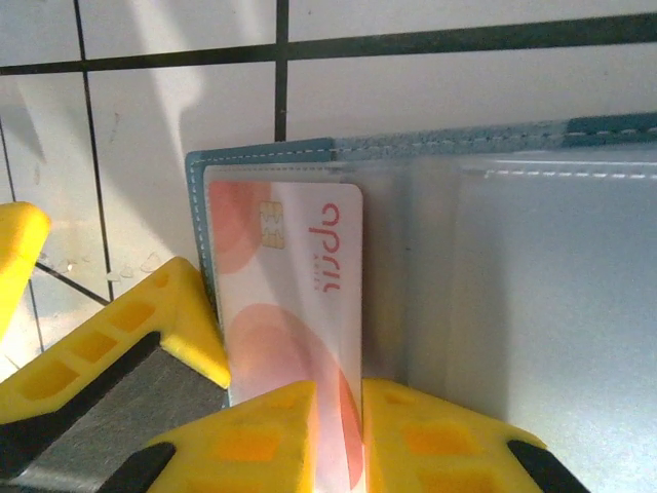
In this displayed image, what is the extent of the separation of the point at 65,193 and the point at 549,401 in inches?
8.04

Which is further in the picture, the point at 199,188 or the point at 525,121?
the point at 199,188

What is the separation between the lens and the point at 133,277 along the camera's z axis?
16.4 centimetres

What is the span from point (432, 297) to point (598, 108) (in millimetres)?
42

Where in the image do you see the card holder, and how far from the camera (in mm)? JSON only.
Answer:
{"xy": [513, 267], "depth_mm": 69}

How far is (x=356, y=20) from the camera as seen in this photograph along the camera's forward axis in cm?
8.4

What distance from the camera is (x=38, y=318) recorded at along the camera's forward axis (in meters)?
0.248

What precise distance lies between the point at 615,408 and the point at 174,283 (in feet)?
0.347

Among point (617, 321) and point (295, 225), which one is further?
point (295, 225)

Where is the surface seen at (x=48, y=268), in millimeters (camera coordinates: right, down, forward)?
(-152, 10, 219)

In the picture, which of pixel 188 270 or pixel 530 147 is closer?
pixel 530 147

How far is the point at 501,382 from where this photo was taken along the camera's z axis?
7.5cm

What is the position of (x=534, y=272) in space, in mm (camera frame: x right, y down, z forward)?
(34, 4, 67)

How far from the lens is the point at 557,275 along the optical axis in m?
0.065

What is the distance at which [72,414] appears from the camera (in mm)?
83

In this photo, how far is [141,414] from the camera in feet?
0.310

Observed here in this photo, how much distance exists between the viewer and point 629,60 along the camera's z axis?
60mm

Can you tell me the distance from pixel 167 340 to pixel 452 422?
67 mm
